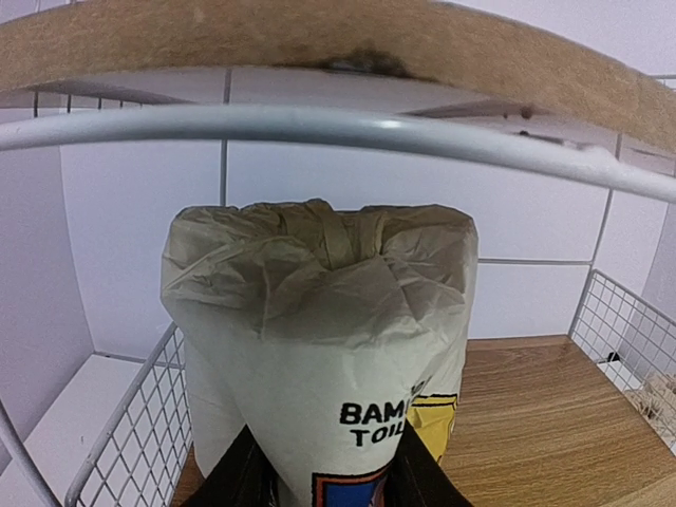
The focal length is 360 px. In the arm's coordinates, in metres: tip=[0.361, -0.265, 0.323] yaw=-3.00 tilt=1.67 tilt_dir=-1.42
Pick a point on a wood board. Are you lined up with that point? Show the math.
Wood board: at (549, 413)
Spot straight below the gripper: (327, 433)
Offset right in the image ≈ 0.148 m
Offset up in the image ≈ 0.067 m
Image right, in the arm's axes = (cos(yaw), sin(yaw)) = (cos(-3.00), sin(-3.00)) = (-0.990, -0.141)
Image up, in the arm's axes = (-sin(yaw), cos(yaw)) = (0.141, -0.990)
Move = offset right · image right + offset up · image up = 0.148 · (-0.990, -0.141) + 0.067 · (0.141, -0.990) = (-0.137, -0.087) m
New position = tip + move = (0.361, -0.265) + (-0.137, -0.087) = (0.224, -0.352) m
Length of the move = √((-0.137)² + (-0.087)²) = 0.162 m
Lined up (within 0.02 m)? 0.162 ≥ 0.02, so no
